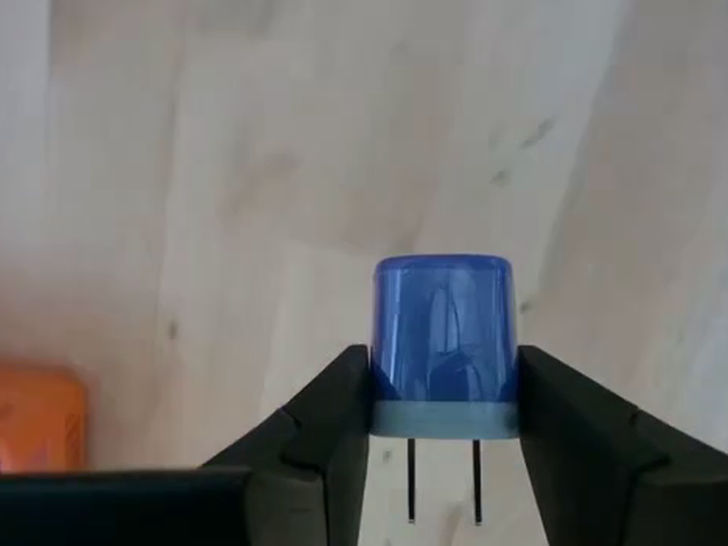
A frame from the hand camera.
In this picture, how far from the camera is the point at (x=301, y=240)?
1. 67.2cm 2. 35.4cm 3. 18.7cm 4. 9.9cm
3
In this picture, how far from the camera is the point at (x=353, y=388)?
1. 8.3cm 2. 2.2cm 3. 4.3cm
1
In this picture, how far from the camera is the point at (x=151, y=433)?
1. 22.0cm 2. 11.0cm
1
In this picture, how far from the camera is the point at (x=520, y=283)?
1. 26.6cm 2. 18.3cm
2
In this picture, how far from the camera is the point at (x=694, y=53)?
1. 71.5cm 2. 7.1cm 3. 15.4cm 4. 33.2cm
3
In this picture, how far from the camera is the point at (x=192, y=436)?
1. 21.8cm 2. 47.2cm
1
